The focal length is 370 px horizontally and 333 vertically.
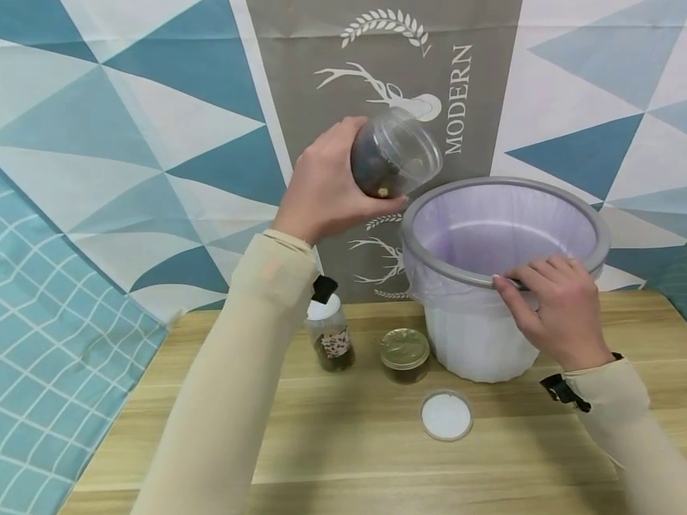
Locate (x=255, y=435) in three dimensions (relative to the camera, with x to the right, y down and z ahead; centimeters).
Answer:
(-7.0, 16.1, 31.6)

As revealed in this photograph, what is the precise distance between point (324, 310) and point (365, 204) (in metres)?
0.25

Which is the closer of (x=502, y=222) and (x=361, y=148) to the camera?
(x=361, y=148)

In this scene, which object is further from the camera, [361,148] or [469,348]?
[469,348]

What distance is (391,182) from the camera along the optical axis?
35.8 cm

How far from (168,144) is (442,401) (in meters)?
0.57

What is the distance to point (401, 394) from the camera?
587 millimetres

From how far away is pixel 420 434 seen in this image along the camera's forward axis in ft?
1.76

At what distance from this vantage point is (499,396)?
1.841 ft

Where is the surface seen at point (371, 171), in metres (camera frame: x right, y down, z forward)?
(0.028, -0.090, 0.350)

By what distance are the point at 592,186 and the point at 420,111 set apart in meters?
0.30

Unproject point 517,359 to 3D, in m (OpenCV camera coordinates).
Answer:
(0.262, 0.172, 0.521)

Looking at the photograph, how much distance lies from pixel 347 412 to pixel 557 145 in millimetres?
548

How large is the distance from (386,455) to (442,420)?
9.9 centimetres

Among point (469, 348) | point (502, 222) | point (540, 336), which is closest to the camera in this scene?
point (540, 336)

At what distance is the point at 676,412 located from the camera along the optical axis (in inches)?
19.11

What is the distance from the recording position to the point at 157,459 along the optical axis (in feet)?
0.98

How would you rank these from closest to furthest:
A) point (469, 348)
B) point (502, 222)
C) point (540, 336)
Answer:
1. point (540, 336)
2. point (469, 348)
3. point (502, 222)

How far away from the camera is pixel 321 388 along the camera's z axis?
0.62m

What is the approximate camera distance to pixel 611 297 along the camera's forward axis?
676 millimetres

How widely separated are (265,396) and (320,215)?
17.8cm

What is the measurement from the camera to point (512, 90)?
463 mm
